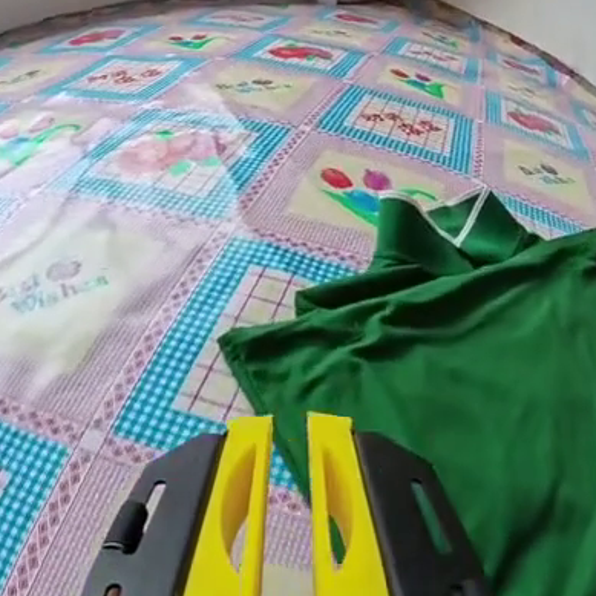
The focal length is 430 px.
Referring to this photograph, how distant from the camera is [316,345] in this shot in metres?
0.36

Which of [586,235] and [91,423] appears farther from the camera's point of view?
[586,235]

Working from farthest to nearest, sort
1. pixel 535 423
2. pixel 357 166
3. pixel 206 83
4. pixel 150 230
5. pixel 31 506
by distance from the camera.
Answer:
pixel 206 83
pixel 357 166
pixel 150 230
pixel 535 423
pixel 31 506

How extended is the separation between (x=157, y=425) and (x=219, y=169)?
1.165 ft

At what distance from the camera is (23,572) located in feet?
0.71

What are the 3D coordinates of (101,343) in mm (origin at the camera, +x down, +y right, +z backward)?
(33, -171, -355)

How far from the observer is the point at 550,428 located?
0.34 m

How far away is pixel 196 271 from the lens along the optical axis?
16.66 inches

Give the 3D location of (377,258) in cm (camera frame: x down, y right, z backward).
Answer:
(-4.3, 8.1, -44.4)

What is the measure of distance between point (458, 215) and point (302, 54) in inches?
24.20

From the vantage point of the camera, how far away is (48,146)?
22.72 inches

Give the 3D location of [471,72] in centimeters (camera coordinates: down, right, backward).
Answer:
(-61.4, 43.7, -104.1)

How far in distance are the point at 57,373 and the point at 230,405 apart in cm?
15.4

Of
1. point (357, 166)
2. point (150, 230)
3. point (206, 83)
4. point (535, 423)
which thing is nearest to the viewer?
point (535, 423)

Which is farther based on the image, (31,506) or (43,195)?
(43,195)

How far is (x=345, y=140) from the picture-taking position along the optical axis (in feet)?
2.11

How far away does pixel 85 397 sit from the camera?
12.51 inches

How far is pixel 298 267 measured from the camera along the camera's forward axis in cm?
44.1

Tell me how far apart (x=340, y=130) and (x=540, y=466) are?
545 millimetres

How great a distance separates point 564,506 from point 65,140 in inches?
30.00

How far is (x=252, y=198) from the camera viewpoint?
51.2 cm

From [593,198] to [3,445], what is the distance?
91.9 centimetres

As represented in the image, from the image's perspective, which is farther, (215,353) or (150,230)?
(150,230)
